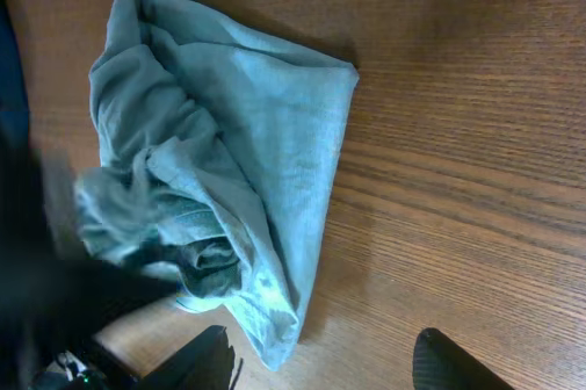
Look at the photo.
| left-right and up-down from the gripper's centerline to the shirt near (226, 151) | 5.9 centimetres left, then 0.6 centimetres up |
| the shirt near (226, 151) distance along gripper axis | 15.4 centimetres |
